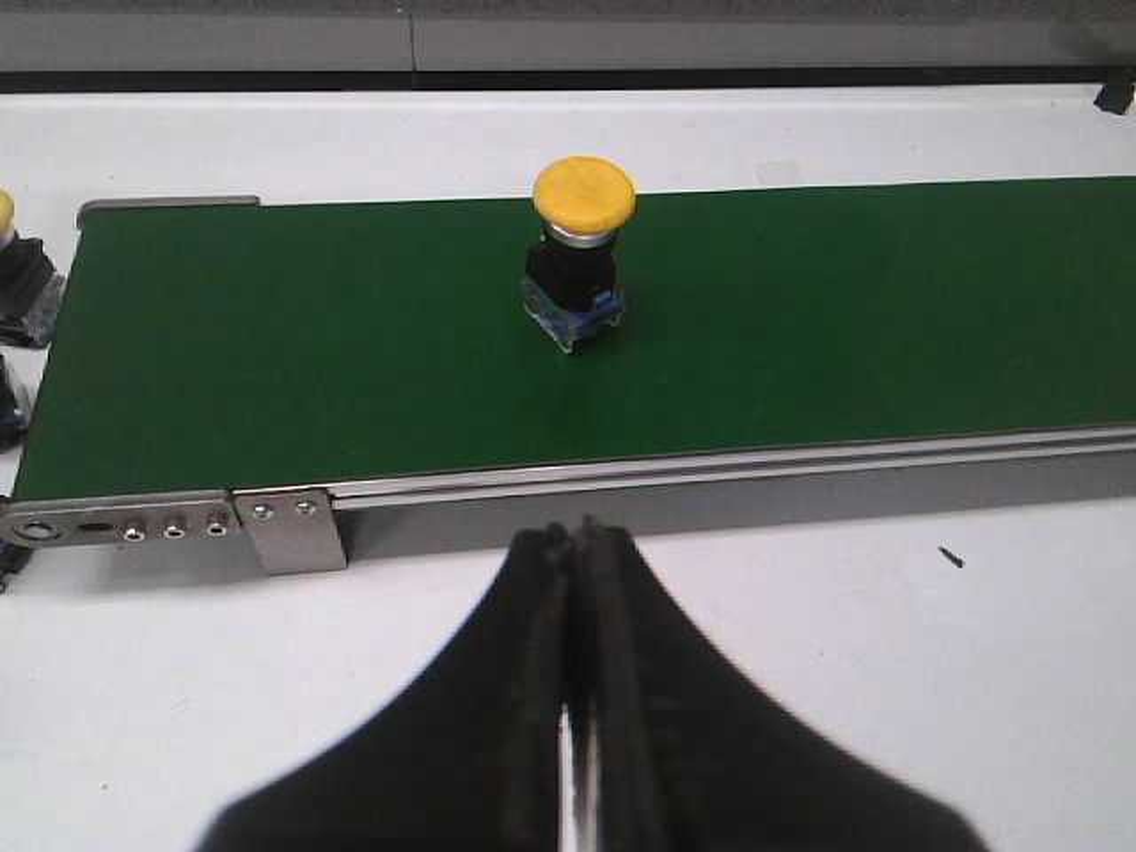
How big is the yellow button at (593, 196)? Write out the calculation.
Actual span ≈ 3.5 cm
Edges: (535, 196), (634, 196)
Span in pixels = 634 - 535 = 99 px
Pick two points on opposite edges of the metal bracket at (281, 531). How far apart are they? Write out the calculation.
Actual span ≈ 3.2 cm
Edges: (250, 534), (335, 526)
Span in pixels = √((335 - 250)² + (534 - 526)²) = 85 px
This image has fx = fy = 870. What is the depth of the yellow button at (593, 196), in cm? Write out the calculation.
Depth = focal length × actual span / span in pixels = 870 × 3.5 / 99 = 30.8 cm
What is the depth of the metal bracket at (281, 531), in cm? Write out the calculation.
Depth = focal length × actual span / span in pixels = 870 × 3.2 / 85 = 32.8 cm
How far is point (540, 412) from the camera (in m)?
0.349
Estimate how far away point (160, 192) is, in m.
0.494
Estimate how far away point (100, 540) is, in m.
0.323
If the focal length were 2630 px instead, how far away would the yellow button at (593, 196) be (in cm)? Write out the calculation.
Depth = focal length × actual span / span in pixels = 2630 × 3.5 / 99 = 93.0 cm
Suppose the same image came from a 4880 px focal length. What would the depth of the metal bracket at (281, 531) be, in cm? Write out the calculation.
Depth = focal length × actual span / span in pixels = 4880 × 3.2 / 85 = 183.7 cm
